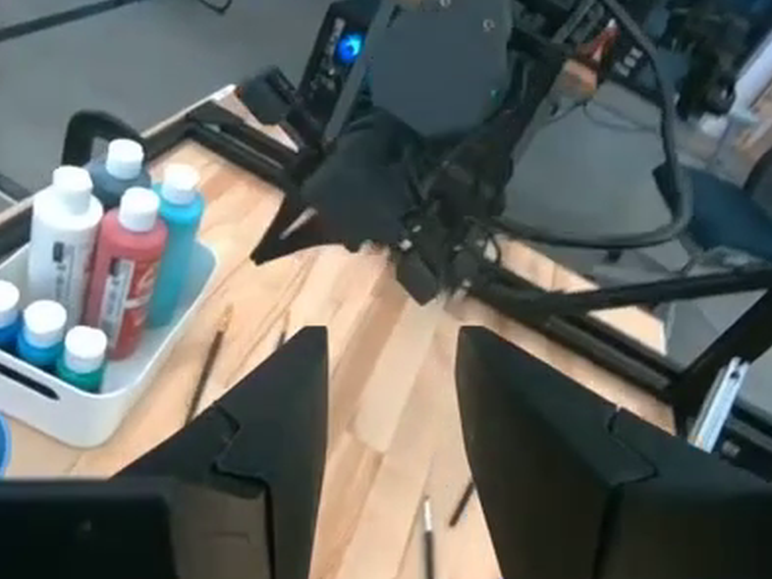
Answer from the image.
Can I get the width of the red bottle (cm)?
4.7 centimeters
